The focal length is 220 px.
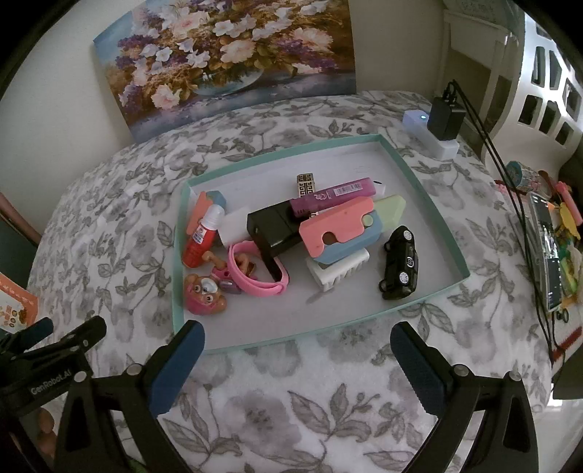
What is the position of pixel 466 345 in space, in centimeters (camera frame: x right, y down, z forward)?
(17.6, 9.1, 16.6)

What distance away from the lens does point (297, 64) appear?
34.1cm

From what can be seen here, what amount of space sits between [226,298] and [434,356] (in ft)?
0.650

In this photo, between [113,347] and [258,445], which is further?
[113,347]

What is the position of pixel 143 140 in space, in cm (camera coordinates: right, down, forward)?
(-41.4, -31.7, 44.8)

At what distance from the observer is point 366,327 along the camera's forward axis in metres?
0.195

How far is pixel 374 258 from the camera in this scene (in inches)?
8.68

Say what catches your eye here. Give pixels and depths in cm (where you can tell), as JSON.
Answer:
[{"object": "pink-and-blue block", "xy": [339, 229], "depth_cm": 18.2}, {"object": "black box", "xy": [273, 229], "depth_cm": 19.5}, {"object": "teal-rimmed tray", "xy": [429, 221], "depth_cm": 22.6}, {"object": "red bottle", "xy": [200, 237], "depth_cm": 21.9}, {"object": "purple tube", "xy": [332, 193], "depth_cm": 19.6}, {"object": "pink wristband", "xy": [255, 277]}]

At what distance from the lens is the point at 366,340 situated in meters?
0.189

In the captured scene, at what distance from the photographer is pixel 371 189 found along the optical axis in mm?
192

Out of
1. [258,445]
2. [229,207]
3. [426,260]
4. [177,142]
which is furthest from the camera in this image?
[177,142]

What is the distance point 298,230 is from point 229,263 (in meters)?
0.069

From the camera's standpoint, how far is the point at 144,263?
0.867 ft

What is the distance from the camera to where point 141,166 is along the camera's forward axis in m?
0.388

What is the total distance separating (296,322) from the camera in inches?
8.04

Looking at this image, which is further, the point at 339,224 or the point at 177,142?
the point at 177,142

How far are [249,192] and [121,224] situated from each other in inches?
10.09

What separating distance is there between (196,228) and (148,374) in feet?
0.602
